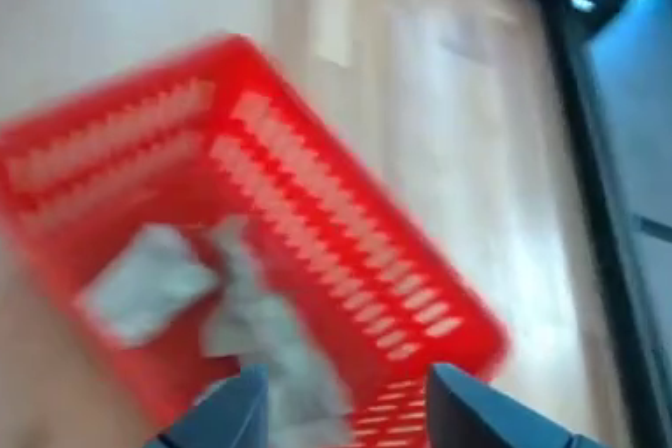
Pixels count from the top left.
1. Looking at the image, how far left or right of the fingertips is the red basket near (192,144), in metres?
left by 0.056 m
2. Find how much the red basket is above or below the end effector axis, per the wrist camera. Report lengths in metres.
up by 0.032 m
3. How far does the hand have to reach forward to get level with the red basket, in metres?
0.138 m
